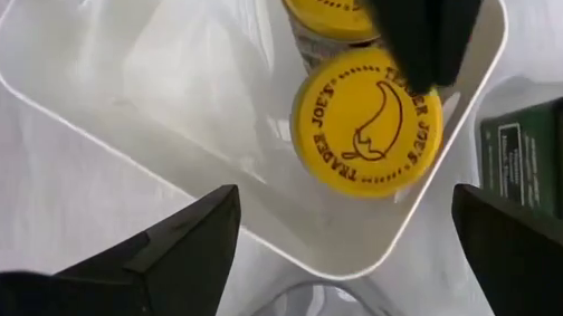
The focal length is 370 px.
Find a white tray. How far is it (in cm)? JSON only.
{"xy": [161, 65], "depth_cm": 23.7}
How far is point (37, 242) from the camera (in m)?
0.24
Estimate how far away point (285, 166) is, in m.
0.23
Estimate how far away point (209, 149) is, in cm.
23.3
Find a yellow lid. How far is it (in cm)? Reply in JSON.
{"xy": [368, 130], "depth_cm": 11.4}
